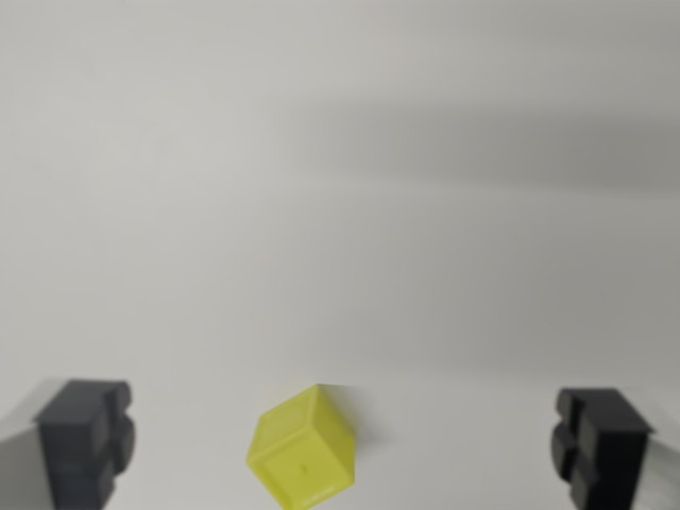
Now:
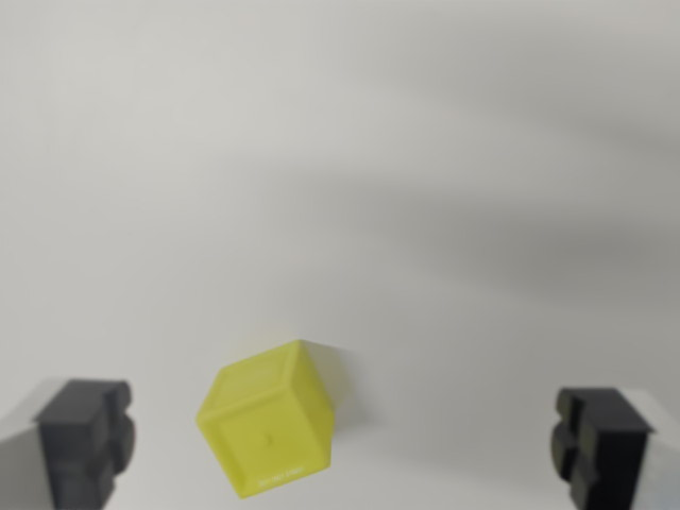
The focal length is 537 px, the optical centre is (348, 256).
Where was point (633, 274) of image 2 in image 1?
[576, 292]
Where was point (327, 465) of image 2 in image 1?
[352, 483]
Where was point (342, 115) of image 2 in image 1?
[320, 208]
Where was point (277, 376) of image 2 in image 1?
[303, 418]
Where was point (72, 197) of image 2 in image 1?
[126, 302]
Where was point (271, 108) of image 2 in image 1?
[265, 213]
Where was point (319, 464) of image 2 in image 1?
[346, 483]
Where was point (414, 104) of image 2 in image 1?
[374, 191]
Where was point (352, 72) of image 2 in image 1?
[322, 176]
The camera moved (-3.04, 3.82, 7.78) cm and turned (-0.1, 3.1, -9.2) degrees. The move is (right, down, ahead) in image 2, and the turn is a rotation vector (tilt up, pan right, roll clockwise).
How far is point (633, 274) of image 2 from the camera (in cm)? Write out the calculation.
Same point in image 1: (576, 292)
Lens distortion: small
Corrected for the turn = (576, 292) rotated by (0.1, -3.1, 9.2) degrees = (534, 323)
Parallax in x = 534 - 633 = -99 px
Pixels from centre = 534 - 348 = 186 px
Depth = (focal length × move right - pixels from centre × move ahead) / parallax = (537 × (-3.04) - 186 × 7.78) / (-99) = (-1632.48 - 1447.08) / (-99) = -3079.56 / (-99) = 31.1 cm
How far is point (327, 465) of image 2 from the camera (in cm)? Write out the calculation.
Same point in image 1: (352, 483)
Lens distortion: small
Corrected for the turn = (352, 483) rotated by (0.1, -3.1, 9.2) degrees = (287, 478)
Parallax in x = 287 - 327 = -40 px
Pixels from centre = 287 - 348 = -61 px
Depth = (focal length × move right - pixels from centre × move ahead) / parallax = (537 × (-3.04) - (-61) × 7.78) / (-40) = (-1632.48 - (-474.58)) / (-40) = -1157.9 / (-40) = 28.9 cm
